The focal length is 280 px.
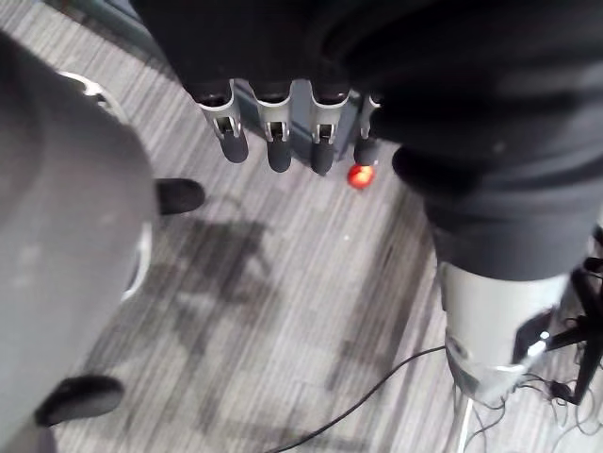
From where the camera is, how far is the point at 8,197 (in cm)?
9.7

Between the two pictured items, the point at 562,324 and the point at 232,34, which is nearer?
the point at 232,34

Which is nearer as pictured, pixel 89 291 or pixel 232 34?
pixel 232 34

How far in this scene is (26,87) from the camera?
104 millimetres

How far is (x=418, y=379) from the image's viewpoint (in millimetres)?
816

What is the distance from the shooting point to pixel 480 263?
0.263 ft

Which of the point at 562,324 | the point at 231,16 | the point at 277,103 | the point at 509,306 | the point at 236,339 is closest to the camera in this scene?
the point at 231,16

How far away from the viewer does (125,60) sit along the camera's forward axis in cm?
53.1

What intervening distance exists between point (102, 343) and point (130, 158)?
0.54 meters

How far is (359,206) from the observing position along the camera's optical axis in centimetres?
74.3

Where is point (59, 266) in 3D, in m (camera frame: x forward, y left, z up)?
(0.119, 0.104, -0.013)

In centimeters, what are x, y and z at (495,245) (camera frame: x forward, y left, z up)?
(7.4, -4.7, -0.3)

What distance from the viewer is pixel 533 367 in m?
1.01

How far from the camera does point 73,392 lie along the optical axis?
513 millimetres

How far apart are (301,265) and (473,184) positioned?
628 millimetres

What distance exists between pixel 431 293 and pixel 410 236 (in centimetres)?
18.5

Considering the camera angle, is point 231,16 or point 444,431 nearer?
point 231,16

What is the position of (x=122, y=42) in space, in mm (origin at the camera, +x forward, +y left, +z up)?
(529, 347, 355)

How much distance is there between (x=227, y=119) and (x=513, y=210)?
114 millimetres

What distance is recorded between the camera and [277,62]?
0.08m

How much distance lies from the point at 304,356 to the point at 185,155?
20.41 inches

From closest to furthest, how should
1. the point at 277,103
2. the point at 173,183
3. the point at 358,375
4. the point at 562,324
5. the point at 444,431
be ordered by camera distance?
1. the point at 277,103
2. the point at 173,183
3. the point at 358,375
4. the point at 444,431
5. the point at 562,324

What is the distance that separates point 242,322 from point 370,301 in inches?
13.12
